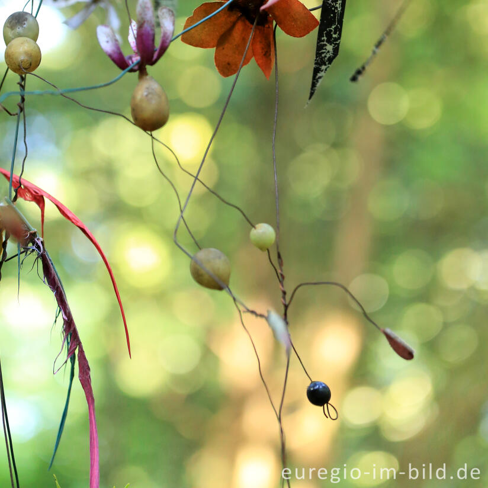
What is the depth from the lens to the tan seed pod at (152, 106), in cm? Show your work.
Edge pixels: (141, 74), (156, 131)
Real span across the line of sight ≈ 2.3 cm
Span in pixels = √((156 - 141)² + (131 - 74)²) = 59 px
Focal length ≈ 4010 px
Distance from the camera = focal length · real span / span in pixels = 4010 · 2.3 / 59 = 156.3 cm
